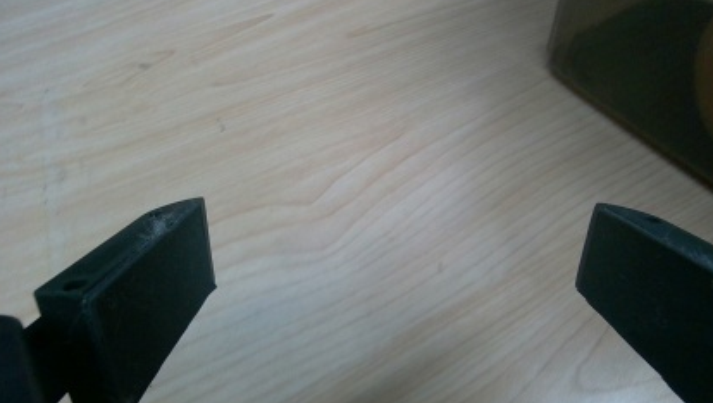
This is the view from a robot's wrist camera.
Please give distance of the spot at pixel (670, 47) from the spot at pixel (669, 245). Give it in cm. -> It comes to 13.6 cm.
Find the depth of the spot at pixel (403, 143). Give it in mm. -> Roughly 193 mm from the viewpoint.
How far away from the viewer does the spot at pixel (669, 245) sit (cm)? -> 6.3 cm or so.
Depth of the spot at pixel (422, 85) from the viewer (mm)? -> Maybe 214 mm.
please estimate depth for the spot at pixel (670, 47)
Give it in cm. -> Roughly 15.1 cm from the viewpoint.
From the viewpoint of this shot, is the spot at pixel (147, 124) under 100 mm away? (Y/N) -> N
